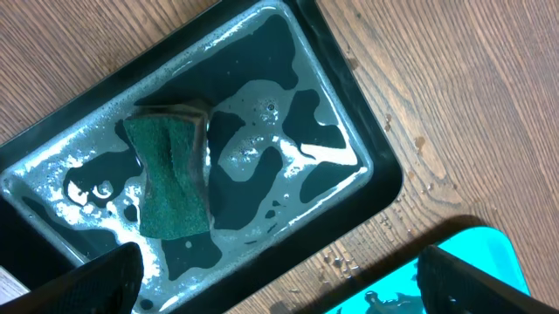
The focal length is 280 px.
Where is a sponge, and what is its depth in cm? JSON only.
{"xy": [163, 138], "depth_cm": 19.0}
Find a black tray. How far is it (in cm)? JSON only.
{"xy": [37, 264], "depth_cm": 20.8}
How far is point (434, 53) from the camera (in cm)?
24.3
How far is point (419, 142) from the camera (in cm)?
26.0
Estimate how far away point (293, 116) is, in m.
0.231
